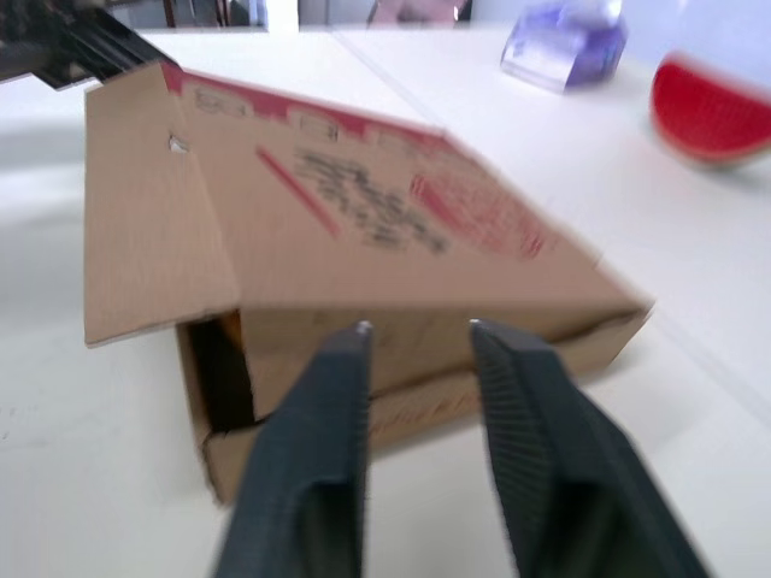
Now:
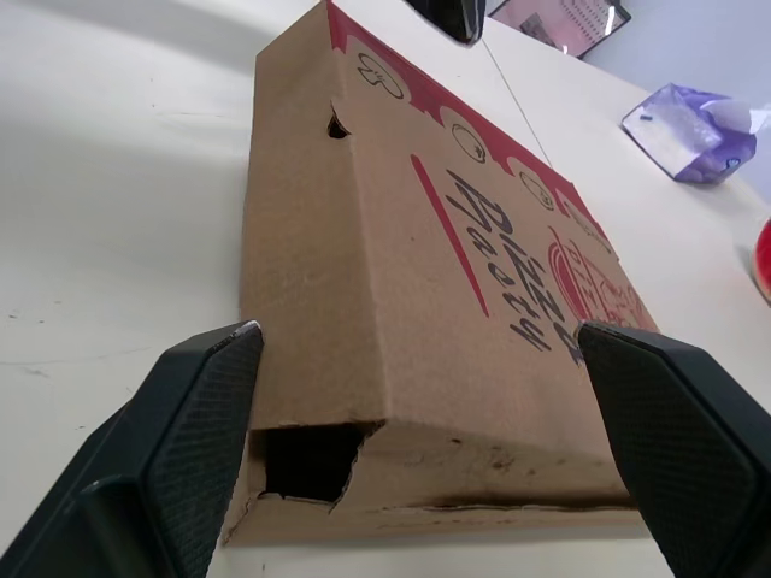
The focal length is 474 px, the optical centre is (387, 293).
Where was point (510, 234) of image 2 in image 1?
[364, 184]
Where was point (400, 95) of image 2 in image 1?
[242, 114]
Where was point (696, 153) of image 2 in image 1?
[572, 58]
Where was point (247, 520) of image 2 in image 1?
[200, 447]
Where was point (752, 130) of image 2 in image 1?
[613, 18]
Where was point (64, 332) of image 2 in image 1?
[45, 389]
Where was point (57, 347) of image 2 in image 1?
[43, 401]
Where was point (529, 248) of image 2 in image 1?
[386, 189]
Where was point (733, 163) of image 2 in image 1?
[610, 53]
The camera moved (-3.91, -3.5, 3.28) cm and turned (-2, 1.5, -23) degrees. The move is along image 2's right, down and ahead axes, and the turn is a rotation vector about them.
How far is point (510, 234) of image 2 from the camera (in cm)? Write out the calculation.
Same point in image 1: (364, 184)
Lens distortion: small
Without the rotation = (364, 184) rotated by (2, -1.5, 23) degrees = (400, 164)
Shift in x = 400 - 510 = -110 px
Pixels from centre = 400 - 387 = 13 px
Depth = (focal length × move right - pixels from centre × move ahead) / shift = (474 × (-3.91) - 13 × 3.28) / (-110) = (-1853.34 - 42.64) / (-110) = -1895.98 / (-110) = 17.2 cm
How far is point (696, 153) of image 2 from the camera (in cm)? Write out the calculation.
Same point in image 1: (572, 58)
Lens distortion: small
Without the rotation = (572, 58) rotated by (2, -1.5, 23) degrees = (641, 130)
Shift in x = 641 - 696 = -55 px
Pixels from centre = 641 - 387 = 254 px
Depth = (focal length × move right - pixels from centre × move ahead) / shift = (474 × (-3.91) - 254 × 3.28) / (-55) = (-1853.34 - 833.12) / (-55) = -2686.46 / (-55) = 48.8 cm
